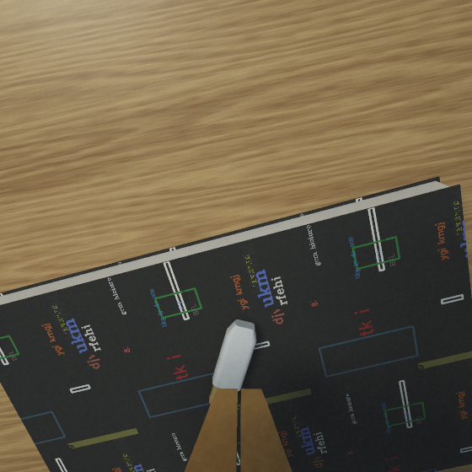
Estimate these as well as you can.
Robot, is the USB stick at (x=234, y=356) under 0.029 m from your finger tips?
No
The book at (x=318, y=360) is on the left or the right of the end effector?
right
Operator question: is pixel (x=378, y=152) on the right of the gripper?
Yes
